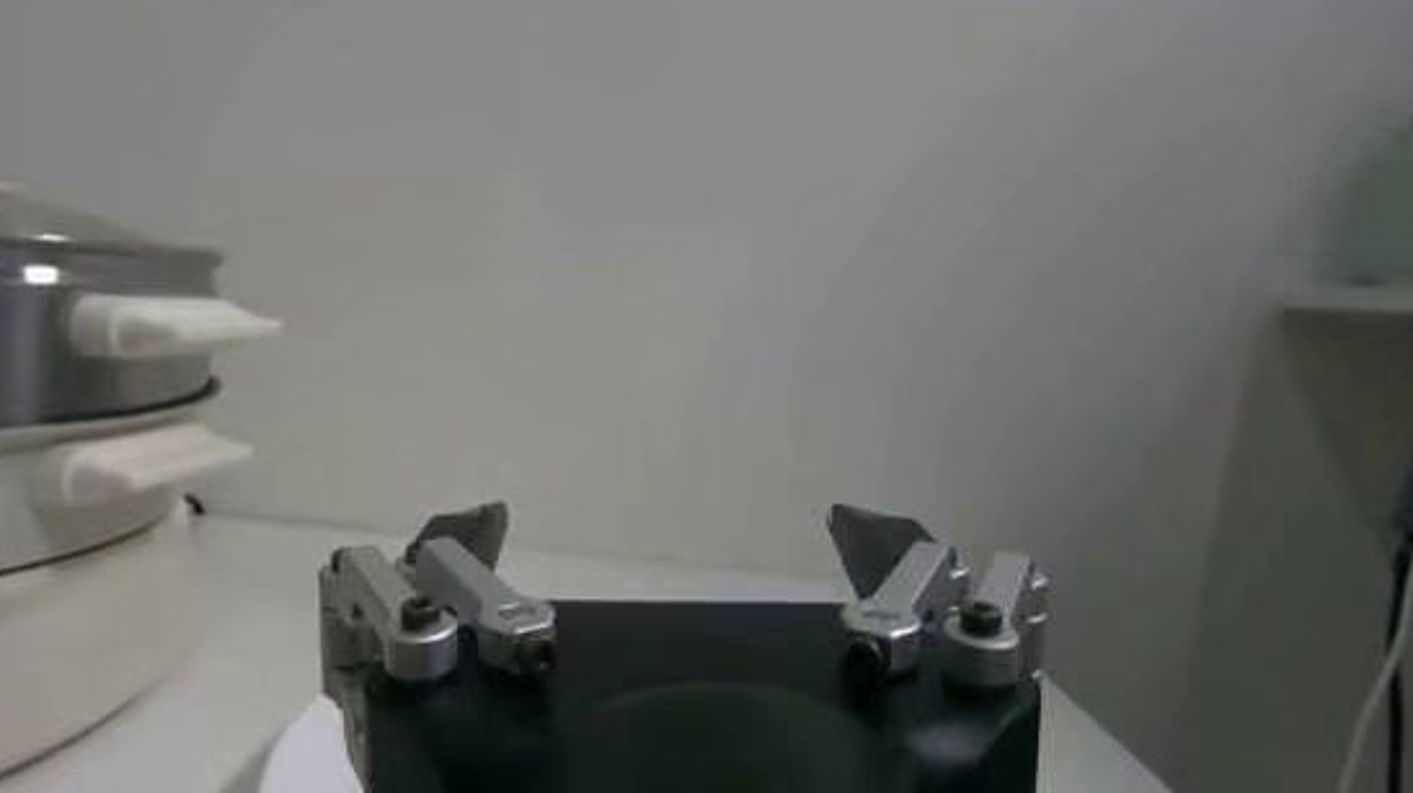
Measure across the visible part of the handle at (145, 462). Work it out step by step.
Physical span: about 9.1 cm
Endpoints: (36, 483), (247, 444)
Apparent span = sqrt((247 - 36)^2 + (483 - 444)^2) = 215 px
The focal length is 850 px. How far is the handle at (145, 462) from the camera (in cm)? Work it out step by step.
Distance from the camera = focal length * physical span / apparent span = 850 * 9.1 / 215 = 36.0 cm
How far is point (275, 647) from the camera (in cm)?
48.9
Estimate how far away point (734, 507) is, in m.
0.718
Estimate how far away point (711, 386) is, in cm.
71.0
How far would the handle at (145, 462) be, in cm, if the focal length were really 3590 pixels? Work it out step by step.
Distance from the camera = focal length * physical span / apparent span = 3590 * 9.1 / 215 = 151.9 cm
